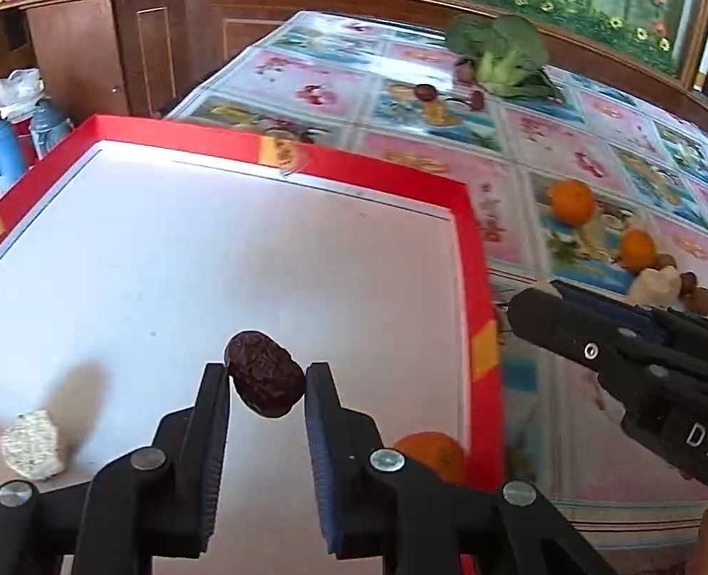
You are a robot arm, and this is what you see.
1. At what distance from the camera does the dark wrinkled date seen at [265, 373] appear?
113 mm
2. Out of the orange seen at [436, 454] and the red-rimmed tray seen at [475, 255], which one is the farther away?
the red-rimmed tray
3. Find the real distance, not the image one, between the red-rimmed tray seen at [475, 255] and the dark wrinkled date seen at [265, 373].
153 mm
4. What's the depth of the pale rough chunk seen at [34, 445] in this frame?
117 mm
